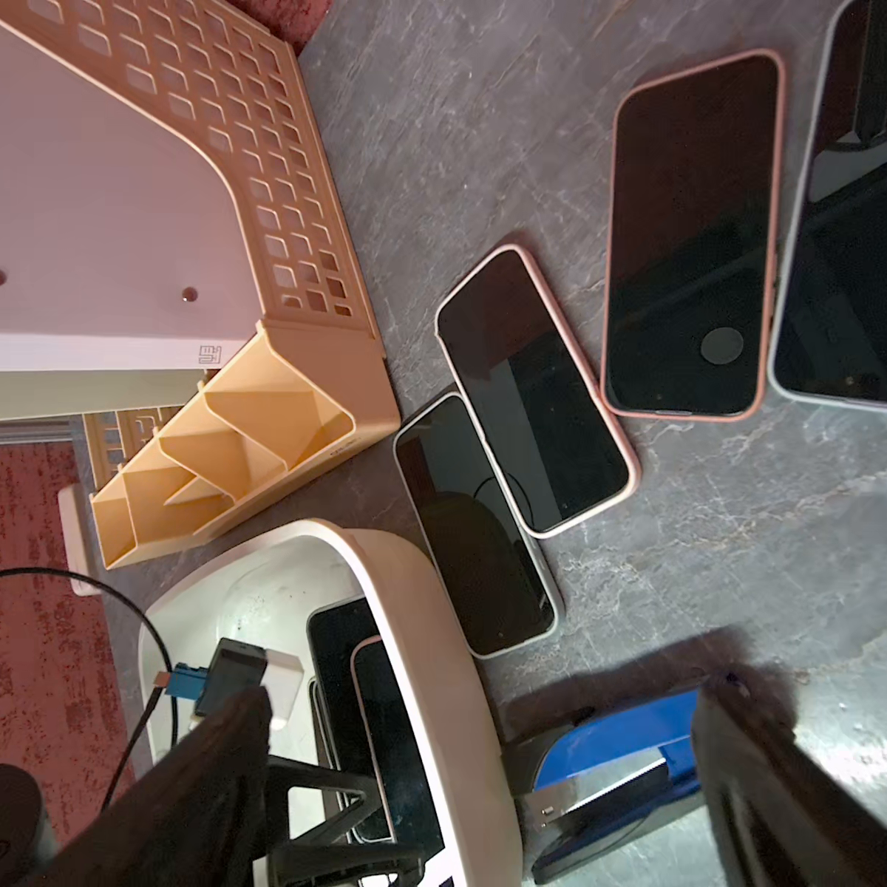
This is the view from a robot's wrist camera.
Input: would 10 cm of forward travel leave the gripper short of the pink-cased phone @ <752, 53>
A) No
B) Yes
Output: B
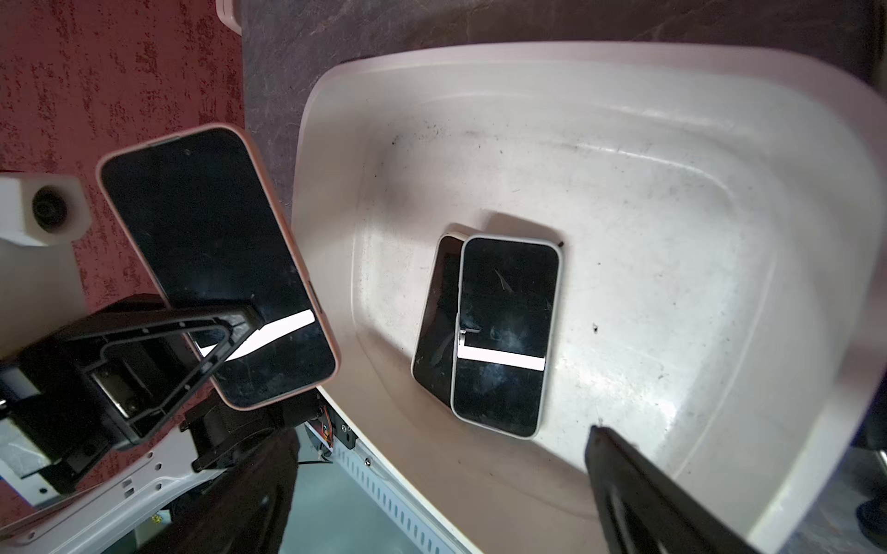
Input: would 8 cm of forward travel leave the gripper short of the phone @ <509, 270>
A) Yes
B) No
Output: A
